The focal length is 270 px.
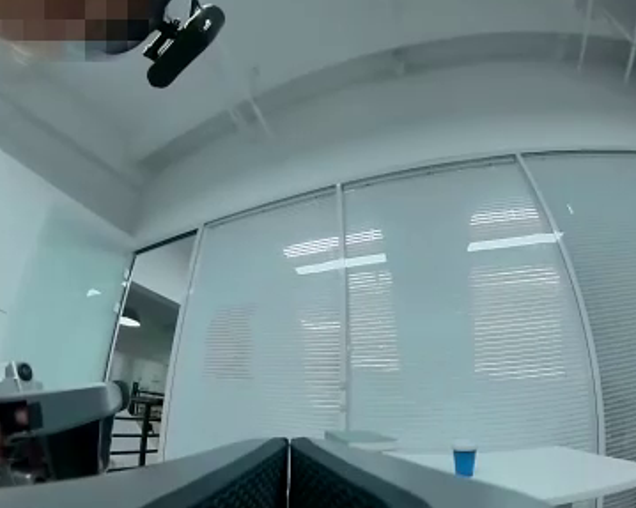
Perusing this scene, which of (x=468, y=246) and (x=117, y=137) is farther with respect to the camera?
(x=117, y=137)

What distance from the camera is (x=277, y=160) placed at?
6.993 feet

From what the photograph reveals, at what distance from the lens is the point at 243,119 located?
2.364 m

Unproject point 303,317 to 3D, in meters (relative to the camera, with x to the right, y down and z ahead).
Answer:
(-0.072, 0.332, 1.364)

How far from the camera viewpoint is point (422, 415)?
0.943m

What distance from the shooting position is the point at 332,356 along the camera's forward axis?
3.953 feet

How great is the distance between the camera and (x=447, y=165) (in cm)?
154.6

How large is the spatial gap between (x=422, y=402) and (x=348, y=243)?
0.907 metres

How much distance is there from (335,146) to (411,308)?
133.4 cm

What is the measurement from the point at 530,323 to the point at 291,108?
253.0 cm

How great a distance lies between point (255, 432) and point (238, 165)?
2.103m

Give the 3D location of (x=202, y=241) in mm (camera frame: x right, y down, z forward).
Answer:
(-891, -117, 1979)

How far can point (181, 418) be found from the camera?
4.118 ft

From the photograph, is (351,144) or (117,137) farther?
(117,137)

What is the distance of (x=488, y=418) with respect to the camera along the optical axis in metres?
0.849

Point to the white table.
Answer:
(557, 475)

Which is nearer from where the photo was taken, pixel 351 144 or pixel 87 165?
pixel 351 144

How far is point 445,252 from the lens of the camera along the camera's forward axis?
4.251ft
